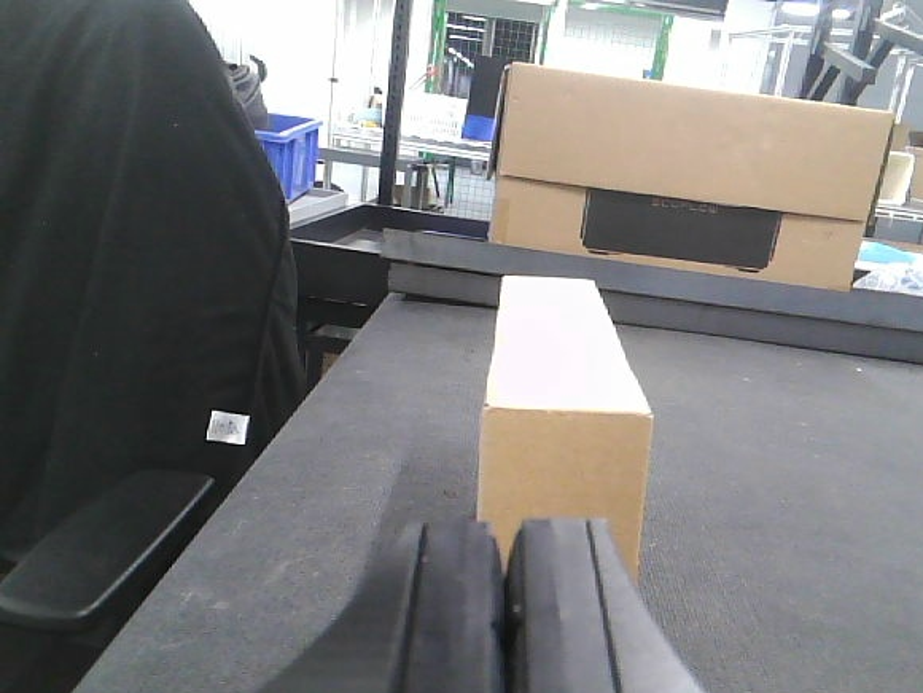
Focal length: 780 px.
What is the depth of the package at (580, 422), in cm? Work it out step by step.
Real size ≈ 5.1 cm
Opposite edges: (482, 413), (651, 430)
Size in the image = √((651 − 482)² + (430 − 413)²) = 170 px
Depth = focal length × real size / size in the image = 780 × 5.1 / 170 = 23.4 cm
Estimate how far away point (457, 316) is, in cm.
91.0
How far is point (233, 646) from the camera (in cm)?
33.3
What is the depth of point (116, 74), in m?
0.74
